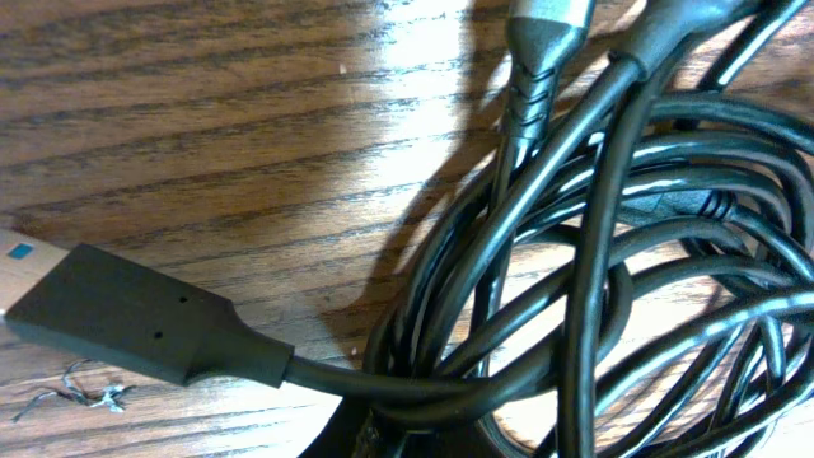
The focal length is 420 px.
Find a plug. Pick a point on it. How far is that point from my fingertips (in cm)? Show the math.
Where the fingertips would meet: at (404, 376), depth ≈ 9.5 cm
Plug: at (97, 307), depth ≈ 6.1 cm
Forward = object depth - fingertip depth = 6.1 - 9.5 = -3.4 cm
Right of the fingertips ≈ -4.6 cm
Down from the fingertips ≈ -2.2 cm
Total distance = sqrt(forward^2 + right^2 + down^2) = sqrt((-3.4)^2 + (-4.6)^2 + (-2.2)^2) = 6.1 cm
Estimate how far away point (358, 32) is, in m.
0.065
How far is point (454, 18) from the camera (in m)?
0.067
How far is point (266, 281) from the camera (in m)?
0.079
